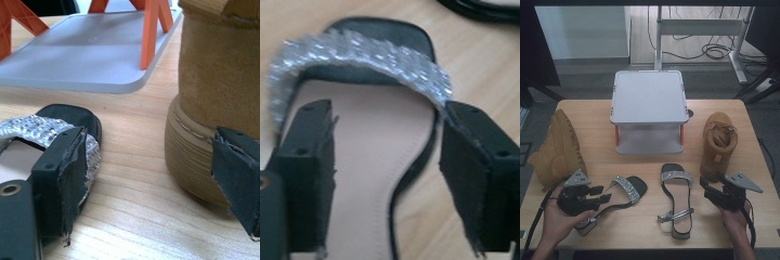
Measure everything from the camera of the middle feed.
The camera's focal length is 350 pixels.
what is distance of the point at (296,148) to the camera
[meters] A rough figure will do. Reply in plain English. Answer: The distance between the lens and the point at (296,148) is 0.08 meters.
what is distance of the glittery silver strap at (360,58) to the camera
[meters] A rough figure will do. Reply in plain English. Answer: The distance between the lens and the glittery silver strap at (360,58) is 0.17 meters.
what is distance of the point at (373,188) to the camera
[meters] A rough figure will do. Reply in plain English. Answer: The distance between the lens and the point at (373,188) is 0.16 meters.
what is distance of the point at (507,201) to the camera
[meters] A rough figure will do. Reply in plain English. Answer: The distance between the lens and the point at (507,201) is 0.08 meters.
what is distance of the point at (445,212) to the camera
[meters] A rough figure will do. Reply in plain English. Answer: The distance between the lens and the point at (445,212) is 0.19 meters.
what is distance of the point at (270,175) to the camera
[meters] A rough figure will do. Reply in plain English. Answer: The distance between the lens and the point at (270,175) is 0.08 meters.
